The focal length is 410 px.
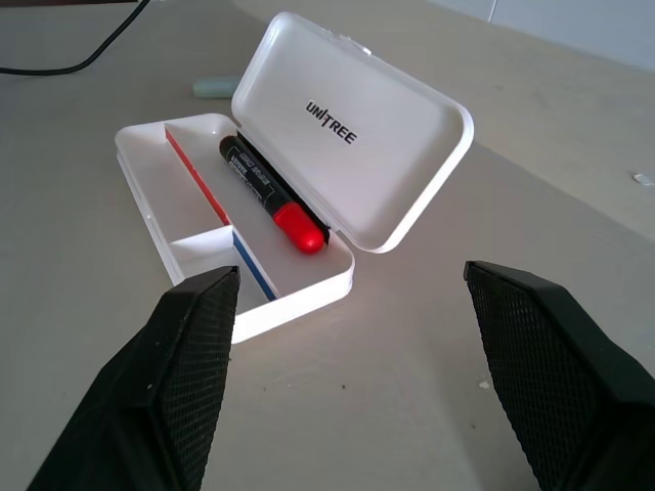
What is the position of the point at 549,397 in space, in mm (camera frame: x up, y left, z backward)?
(-26, -39, -68)

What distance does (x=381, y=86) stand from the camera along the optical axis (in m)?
0.25

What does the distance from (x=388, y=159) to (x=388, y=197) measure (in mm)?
24

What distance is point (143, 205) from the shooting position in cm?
25.4

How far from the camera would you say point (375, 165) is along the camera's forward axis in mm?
250

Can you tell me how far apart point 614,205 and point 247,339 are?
305 mm

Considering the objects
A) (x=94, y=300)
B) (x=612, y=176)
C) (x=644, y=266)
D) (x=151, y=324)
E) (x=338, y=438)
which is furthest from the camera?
(x=612, y=176)

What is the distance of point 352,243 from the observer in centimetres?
24.8

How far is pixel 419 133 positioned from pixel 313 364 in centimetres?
14.1

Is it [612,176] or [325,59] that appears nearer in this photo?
[325,59]

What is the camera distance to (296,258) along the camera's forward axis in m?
0.25

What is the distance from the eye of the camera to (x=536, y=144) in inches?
15.32

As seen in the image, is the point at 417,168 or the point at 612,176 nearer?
the point at 417,168

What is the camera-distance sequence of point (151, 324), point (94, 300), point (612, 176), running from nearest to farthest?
1. point (151, 324)
2. point (94, 300)
3. point (612, 176)

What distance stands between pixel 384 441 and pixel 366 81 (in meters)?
0.21

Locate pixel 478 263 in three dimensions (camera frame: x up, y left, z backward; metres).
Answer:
(-0.005, -0.038, -0.099)

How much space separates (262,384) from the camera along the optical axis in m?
0.19

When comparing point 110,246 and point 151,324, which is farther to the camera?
point 110,246

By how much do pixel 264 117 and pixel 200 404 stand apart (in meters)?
0.28

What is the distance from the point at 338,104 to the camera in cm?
27.6

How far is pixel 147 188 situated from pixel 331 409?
0.20 meters

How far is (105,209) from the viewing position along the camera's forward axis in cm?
27.2

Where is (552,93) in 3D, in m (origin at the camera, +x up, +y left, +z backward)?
(0.183, -0.280, -0.487)
